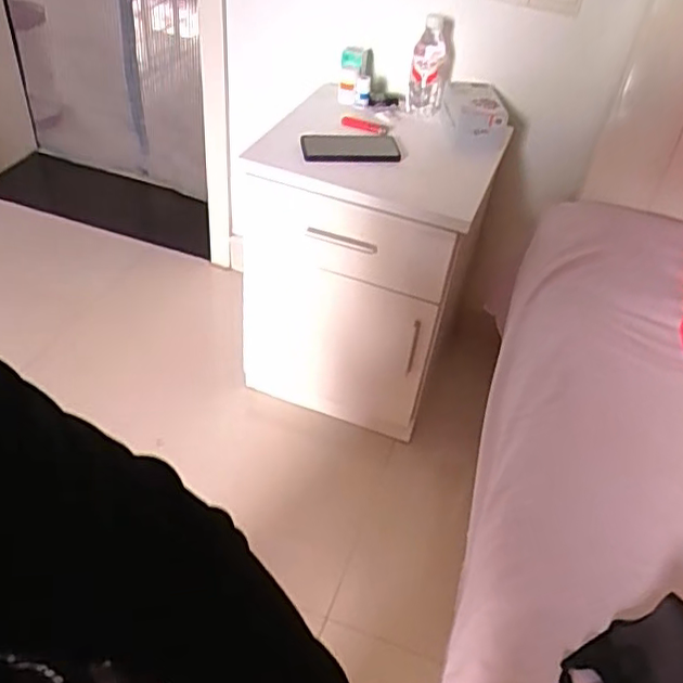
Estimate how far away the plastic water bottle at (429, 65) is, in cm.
116.4
